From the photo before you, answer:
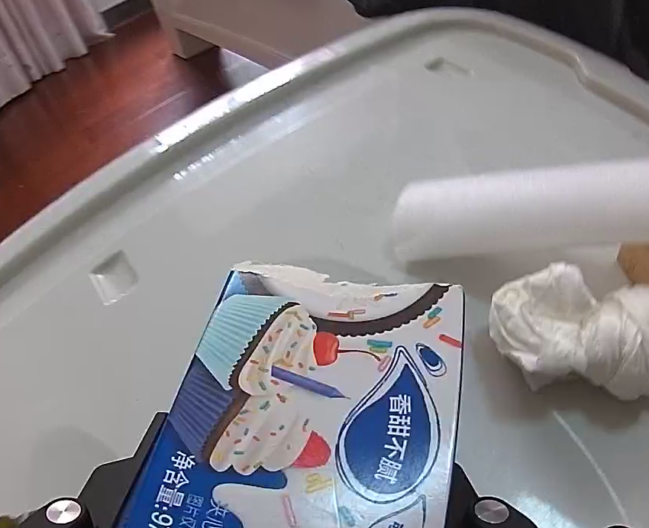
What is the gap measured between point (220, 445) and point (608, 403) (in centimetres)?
13.5

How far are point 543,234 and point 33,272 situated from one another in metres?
0.243

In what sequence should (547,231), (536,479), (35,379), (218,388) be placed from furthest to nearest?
(35,379)
(547,231)
(536,479)
(218,388)

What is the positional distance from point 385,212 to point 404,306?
11.4 cm

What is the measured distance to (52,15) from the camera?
132.0 centimetres

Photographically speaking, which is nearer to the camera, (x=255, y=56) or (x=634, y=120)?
(x=634, y=120)

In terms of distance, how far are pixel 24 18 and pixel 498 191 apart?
176.9 centimetres

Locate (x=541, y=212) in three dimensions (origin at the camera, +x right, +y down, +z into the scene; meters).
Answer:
(0.078, -0.020, 0.156)

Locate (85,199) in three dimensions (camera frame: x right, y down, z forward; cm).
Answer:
(-13.3, -3.9, 23.8)

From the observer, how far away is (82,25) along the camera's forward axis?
1.444m

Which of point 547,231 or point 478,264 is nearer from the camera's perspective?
point 547,231

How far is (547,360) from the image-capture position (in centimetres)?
13.6

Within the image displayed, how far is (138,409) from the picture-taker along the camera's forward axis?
0.161m

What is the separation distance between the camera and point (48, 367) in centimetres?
17.9

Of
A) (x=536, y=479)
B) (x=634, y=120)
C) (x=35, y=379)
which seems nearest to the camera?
(x=536, y=479)

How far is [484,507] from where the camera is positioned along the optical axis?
0.076 m

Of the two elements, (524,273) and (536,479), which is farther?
(524,273)

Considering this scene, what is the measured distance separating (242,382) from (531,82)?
0.269 m

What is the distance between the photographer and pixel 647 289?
0.436ft

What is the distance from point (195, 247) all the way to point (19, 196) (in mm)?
1051

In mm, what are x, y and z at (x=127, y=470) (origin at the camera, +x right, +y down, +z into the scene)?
(-40, 41, 82)

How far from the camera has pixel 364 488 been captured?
7.4 centimetres

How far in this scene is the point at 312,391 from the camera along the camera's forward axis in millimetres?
87
